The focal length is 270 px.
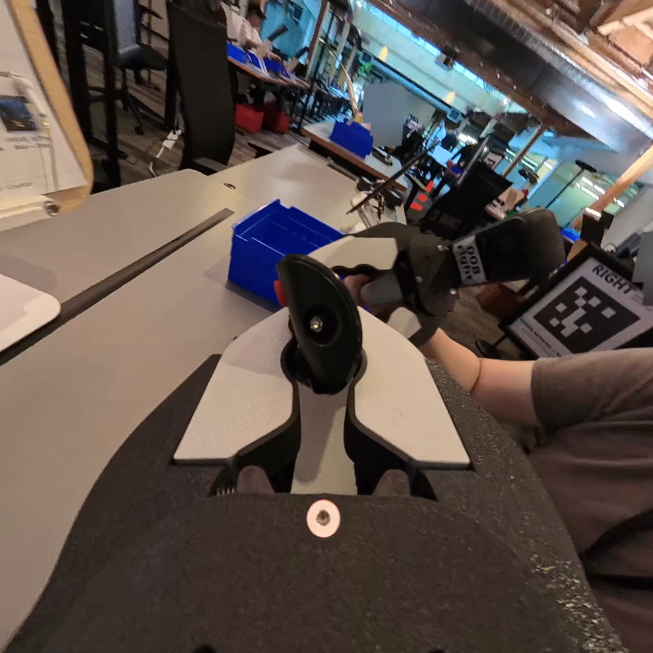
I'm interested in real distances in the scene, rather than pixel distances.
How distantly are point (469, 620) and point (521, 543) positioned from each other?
1.9cm

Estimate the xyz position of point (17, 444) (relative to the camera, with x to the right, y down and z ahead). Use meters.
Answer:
(-0.256, 0.097, 0.227)

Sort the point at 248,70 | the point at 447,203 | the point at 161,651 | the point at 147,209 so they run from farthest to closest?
the point at 248,70
the point at 447,203
the point at 147,209
the point at 161,651

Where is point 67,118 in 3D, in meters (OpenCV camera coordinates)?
(-0.236, -0.189, 0.249)

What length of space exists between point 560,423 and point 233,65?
467.2 centimetres

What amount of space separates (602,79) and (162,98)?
20.508 feet

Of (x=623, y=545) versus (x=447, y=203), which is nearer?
(x=623, y=545)

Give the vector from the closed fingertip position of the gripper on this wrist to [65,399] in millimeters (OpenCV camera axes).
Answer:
(-249, 77, 117)

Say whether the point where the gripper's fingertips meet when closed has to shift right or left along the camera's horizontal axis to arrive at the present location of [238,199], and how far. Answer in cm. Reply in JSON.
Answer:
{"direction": "left", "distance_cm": 23.2}

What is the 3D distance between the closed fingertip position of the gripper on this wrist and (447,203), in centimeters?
211.8

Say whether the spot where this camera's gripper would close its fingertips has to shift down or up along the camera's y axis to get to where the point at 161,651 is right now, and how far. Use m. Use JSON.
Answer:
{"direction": "down", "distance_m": 0.051}

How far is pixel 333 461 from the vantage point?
0.337 meters

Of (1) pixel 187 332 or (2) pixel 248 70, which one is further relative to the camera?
(2) pixel 248 70

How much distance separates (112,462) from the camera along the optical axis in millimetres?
61

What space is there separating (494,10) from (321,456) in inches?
251.87

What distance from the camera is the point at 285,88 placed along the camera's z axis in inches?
176.38

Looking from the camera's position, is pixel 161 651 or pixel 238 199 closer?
pixel 161 651

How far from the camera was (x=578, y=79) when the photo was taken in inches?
165.80

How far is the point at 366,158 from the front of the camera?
76.00 inches

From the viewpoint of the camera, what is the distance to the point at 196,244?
51.7 cm

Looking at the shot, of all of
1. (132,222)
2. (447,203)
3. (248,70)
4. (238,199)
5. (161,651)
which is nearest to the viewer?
(161,651)

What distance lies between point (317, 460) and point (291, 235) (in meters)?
0.464

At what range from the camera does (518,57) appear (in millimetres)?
4374

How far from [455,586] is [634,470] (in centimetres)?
42.9

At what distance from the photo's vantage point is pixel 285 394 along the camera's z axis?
8.0 cm

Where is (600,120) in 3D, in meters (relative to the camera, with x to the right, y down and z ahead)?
(4.671, -3.513, 4.665)

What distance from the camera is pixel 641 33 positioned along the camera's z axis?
3884 millimetres
